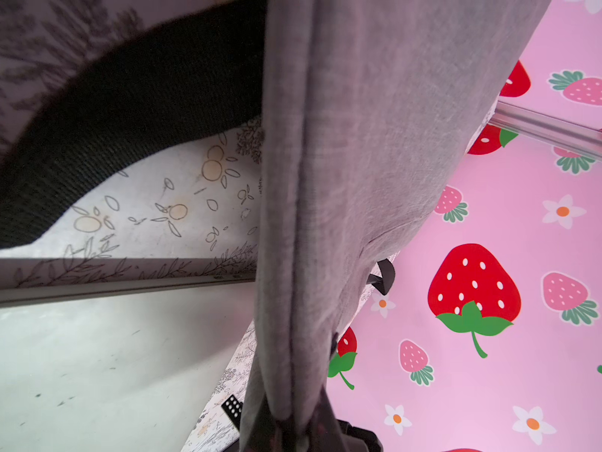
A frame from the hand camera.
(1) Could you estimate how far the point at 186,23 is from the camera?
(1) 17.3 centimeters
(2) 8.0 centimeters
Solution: 2
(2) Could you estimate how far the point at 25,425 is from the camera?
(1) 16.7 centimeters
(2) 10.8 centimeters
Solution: 2
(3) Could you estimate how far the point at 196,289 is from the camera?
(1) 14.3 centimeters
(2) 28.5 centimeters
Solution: 1
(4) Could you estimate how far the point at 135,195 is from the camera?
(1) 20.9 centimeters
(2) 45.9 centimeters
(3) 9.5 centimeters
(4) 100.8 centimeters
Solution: 3
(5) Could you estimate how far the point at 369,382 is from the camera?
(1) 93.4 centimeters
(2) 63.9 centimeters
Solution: 2
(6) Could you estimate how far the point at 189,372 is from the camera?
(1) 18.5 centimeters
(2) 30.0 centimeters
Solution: 1
